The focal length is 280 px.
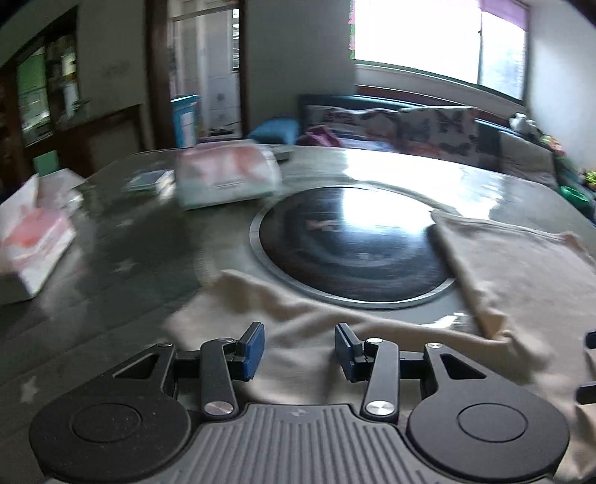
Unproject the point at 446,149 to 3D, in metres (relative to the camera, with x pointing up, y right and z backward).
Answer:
(0.754, 1.005, -1.585)

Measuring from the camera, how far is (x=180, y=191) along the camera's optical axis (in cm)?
27.0

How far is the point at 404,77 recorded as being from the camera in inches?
79.21

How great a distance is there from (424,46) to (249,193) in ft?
9.258

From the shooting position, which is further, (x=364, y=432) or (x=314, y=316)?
(x=314, y=316)

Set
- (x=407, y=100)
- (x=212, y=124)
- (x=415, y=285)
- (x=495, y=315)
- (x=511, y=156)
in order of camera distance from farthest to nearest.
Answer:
(x=212, y=124) → (x=407, y=100) → (x=511, y=156) → (x=415, y=285) → (x=495, y=315)

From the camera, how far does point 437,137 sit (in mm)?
1573

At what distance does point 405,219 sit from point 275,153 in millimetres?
264

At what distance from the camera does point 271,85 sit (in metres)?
1.657

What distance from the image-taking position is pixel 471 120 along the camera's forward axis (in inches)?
58.76

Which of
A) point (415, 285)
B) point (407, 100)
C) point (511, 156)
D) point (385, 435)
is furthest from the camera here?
point (407, 100)

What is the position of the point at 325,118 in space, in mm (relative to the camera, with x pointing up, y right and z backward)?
(900, 157, -1596)

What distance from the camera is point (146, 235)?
0.268m

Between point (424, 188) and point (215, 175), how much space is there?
309 millimetres

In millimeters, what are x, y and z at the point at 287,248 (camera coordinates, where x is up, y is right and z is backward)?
(10, -12, -258)

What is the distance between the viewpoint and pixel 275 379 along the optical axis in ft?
0.471

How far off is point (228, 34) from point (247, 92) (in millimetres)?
2395

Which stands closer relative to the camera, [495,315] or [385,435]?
[385,435]

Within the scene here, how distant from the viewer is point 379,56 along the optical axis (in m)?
2.011

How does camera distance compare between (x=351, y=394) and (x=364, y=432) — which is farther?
(x=351, y=394)

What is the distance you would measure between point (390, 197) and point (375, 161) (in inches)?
6.39

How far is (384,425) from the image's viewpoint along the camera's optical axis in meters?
0.056

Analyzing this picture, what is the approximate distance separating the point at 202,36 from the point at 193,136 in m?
1.685
